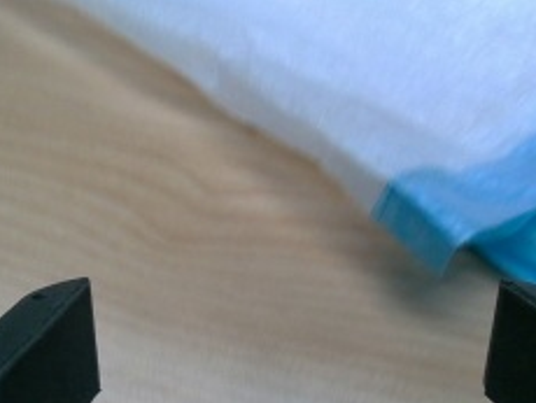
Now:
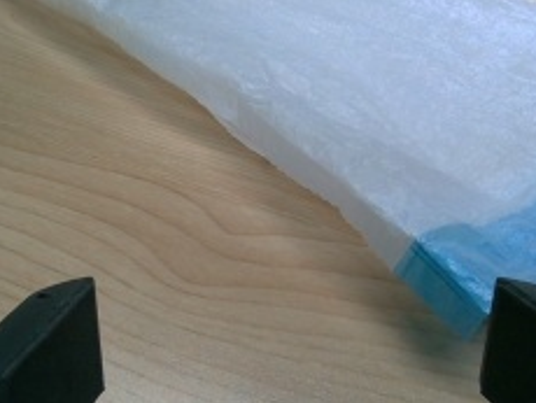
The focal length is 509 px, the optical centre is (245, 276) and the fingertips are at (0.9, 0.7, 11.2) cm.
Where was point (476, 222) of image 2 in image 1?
[451, 169]
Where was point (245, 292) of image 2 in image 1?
[229, 246]
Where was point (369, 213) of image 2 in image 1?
[344, 161]
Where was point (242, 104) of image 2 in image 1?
[222, 72]
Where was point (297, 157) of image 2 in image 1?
[274, 115]
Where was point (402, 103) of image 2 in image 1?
[382, 66]
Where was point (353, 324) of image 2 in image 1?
[332, 270]
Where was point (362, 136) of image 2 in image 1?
[340, 95]
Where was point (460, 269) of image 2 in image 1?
[432, 206]
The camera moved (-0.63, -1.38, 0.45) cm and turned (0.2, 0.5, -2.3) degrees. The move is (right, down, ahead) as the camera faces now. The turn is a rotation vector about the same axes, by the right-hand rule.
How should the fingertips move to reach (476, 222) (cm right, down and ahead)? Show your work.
Match in image 1: (451, 169)
Lens distortion: small
Without the rotation = (451, 169) rotated by (-0.2, -0.5, 2.3) degrees = (450, 179)
Parallax in y = 179 - 222 = -43 px
Pixels from centre = 179 - 276 = -97 px
Depth = (focal length · move down - pixels from centre · move ahead) / parallax = (509 · (-1.38) - (-97) · 0.45) / (-43) = (-702.42 - (-43.65)) / (-43) = -658.77 / (-43) = 15.3 cm
Right of the camera = (x - centre x) · depth / focal length = (476 - 245) · 15.3 / 509 = 6.9 cm
Down from the camera = (y - centre y) · depth / focal length = (222 - 276) · 15.3 / 509 = -1.6 cm
Offset = (right, down, depth) - fingertips = (6.9, -1.6, 15.3) - (0.9, 0.7, 11.2) = (6.0, -2.3, 4.1) cm
Would closing now pinch that exact spot? no
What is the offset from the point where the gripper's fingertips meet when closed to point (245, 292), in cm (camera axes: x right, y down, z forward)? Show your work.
Match in image 1: (229, 246)
Lens distortion: small
Without the rotation = (229, 246) rotated by (-0.2, -0.5, 2.3) degrees = (226, 247)
Parallax in y = 247 - 292 = -45 px
Pixels from centre = 247 - 276 = -29 px
Depth = (focal length · move down - pixels from centre · move ahead) / parallax = (509 · (-1.38) - (-29) · 0.45) / (-45) = (-702.42 - (-13.05)) / (-45) = -689.37 / (-45) = 15.3 cm
Right of the camera = (x - centre x) · depth / focal length = (245 - 245) · 15.3 / 509 = 0.0 cm
Down from the camera = (y - centre y) · depth / focal length = (292 - 276) · 15.3 / 509 = 0.5 cm
Offset = (right, down, depth) - fingertips = (0.0, 0.5, 15.3) - (0.9, 0.7, 11.2) = (-0.9, -0.2, 4.1) cm
Would closing now pinch that exact spot? no
